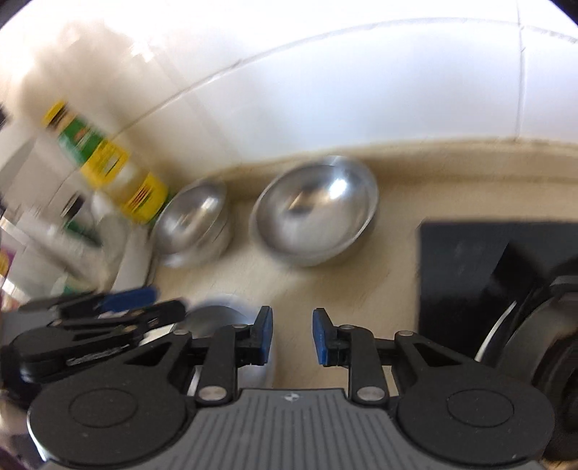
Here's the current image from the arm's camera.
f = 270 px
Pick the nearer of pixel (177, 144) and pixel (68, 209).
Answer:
pixel (177, 144)
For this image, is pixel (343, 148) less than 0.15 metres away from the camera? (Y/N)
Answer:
N
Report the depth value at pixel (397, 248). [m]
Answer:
0.235 metres
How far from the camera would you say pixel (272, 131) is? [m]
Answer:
0.270 metres
